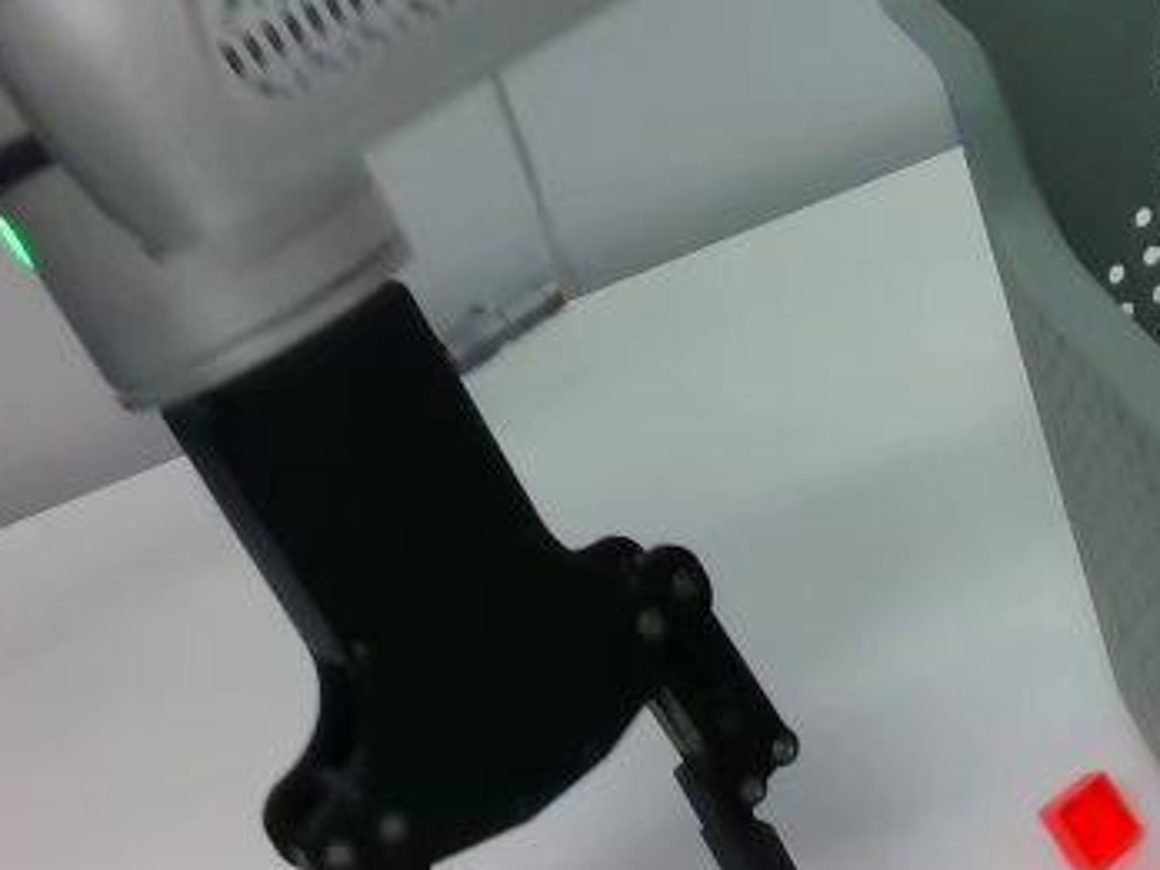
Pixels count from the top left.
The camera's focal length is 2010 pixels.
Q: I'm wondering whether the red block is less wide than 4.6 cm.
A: Yes
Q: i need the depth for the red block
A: About 44.9 cm
